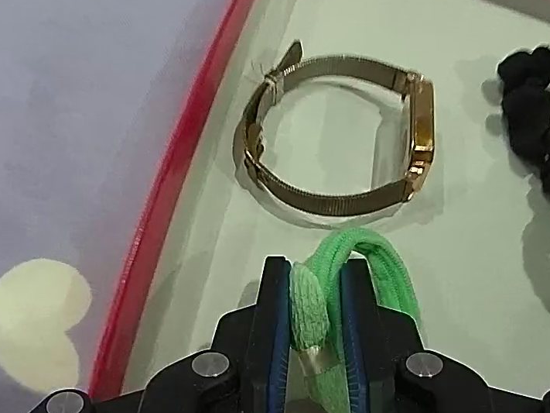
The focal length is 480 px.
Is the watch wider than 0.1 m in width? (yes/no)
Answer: no
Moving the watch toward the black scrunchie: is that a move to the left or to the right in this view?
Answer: right
